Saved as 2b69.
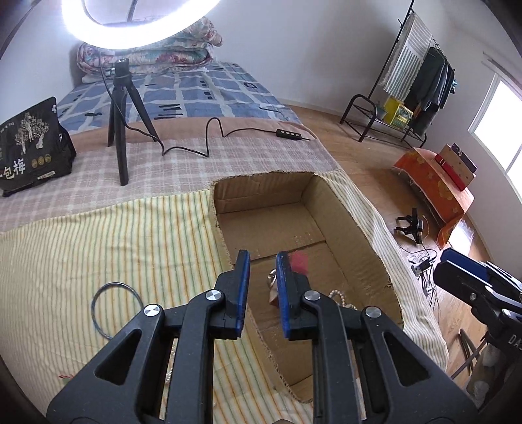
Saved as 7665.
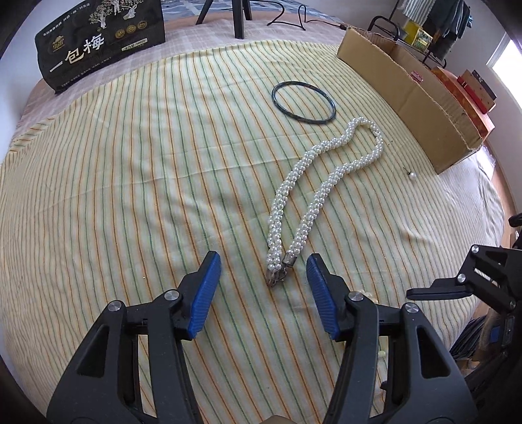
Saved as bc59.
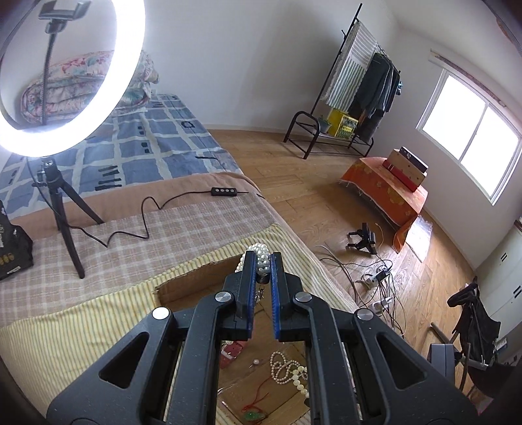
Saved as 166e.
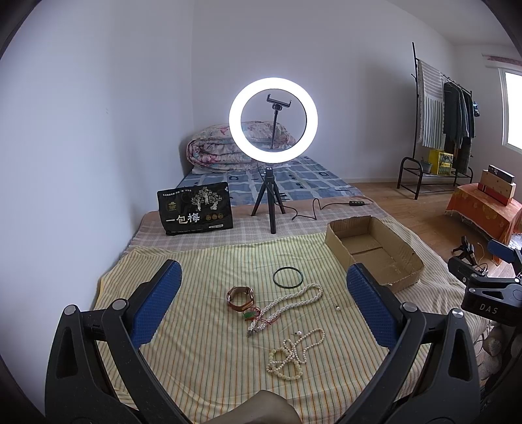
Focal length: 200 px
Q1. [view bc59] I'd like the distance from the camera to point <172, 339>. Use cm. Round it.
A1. 6 cm.

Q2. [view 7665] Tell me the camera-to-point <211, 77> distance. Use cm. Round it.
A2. 18 cm.

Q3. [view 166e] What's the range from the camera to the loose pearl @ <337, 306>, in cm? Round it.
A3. 34 cm.

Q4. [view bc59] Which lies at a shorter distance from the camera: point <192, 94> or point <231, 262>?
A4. Point <231, 262>.

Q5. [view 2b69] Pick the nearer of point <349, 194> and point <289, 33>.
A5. Point <349, 194>.

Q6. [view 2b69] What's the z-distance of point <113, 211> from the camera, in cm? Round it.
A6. 23 cm.

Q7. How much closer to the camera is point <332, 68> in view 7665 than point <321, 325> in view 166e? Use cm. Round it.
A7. 9 cm.

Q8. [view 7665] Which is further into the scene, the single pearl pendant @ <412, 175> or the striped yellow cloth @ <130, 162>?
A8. The single pearl pendant.

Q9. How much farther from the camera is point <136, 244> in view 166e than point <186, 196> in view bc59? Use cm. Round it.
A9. 8 cm.

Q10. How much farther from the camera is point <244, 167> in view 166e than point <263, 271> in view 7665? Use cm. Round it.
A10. 124 cm.

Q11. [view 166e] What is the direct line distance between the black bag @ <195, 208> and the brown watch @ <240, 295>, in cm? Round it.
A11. 33 cm.

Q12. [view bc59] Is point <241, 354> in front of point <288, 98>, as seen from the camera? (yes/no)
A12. Yes.

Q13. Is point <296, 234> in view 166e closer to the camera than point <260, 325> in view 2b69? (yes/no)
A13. No.

